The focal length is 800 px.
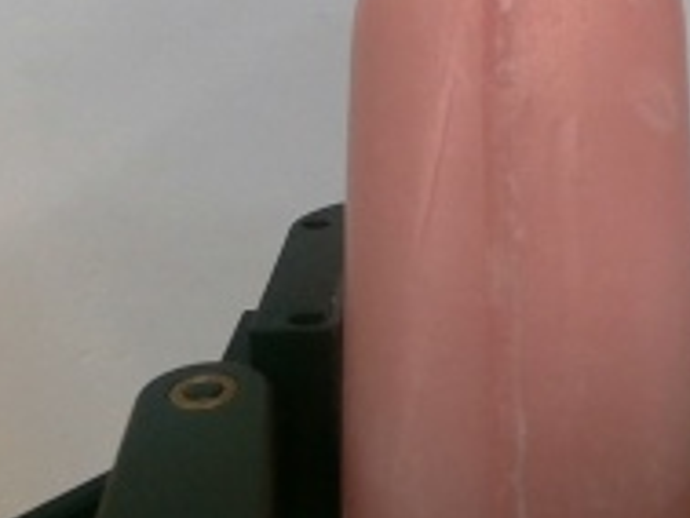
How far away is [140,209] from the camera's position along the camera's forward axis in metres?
0.18

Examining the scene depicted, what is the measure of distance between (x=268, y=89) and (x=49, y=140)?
51 mm

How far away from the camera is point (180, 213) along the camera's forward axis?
7.14 inches

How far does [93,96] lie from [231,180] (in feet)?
0.13

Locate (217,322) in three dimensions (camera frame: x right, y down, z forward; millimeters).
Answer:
(-27, 14, 173)

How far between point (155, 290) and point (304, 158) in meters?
0.04

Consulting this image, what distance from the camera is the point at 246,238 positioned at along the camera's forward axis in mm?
178

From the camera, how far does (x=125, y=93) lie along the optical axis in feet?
0.63

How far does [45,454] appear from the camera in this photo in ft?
0.55

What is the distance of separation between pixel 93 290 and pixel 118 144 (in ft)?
0.11

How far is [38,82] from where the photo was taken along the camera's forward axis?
0.19 meters

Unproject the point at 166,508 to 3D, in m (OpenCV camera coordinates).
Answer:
(-0.014, 0.020, 0.064)

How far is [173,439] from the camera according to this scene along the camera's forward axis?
2.88 inches

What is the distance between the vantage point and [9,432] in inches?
6.64

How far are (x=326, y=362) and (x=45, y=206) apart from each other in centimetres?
12.2

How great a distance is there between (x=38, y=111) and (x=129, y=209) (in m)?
0.03

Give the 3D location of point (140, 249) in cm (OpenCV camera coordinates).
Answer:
(-4.4, -0.2, 17.9)

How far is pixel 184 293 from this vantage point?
0.575 feet
